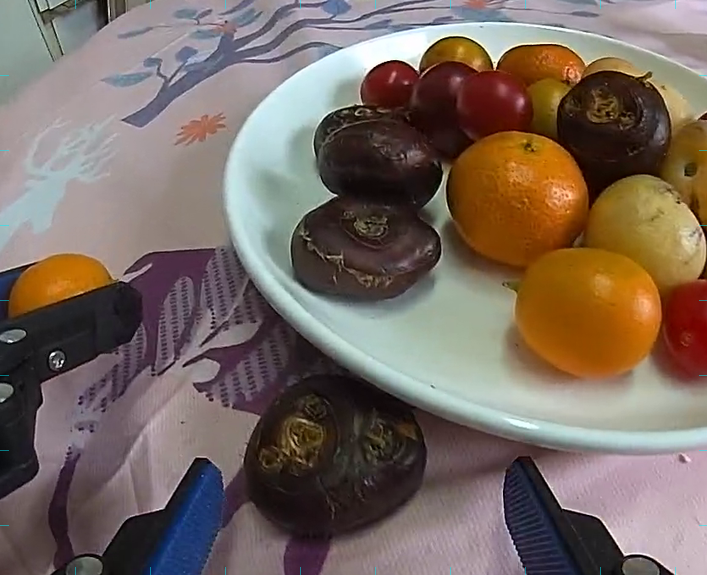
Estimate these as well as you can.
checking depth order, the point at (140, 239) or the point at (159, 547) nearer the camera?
The point at (159, 547).
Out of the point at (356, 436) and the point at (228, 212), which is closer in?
The point at (356, 436).
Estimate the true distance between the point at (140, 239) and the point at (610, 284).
0.190 meters.
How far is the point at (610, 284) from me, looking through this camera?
0.122 meters.
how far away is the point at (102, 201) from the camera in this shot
0.247 meters.
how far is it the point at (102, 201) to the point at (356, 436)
0.198 meters.
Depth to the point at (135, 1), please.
1.188 meters.
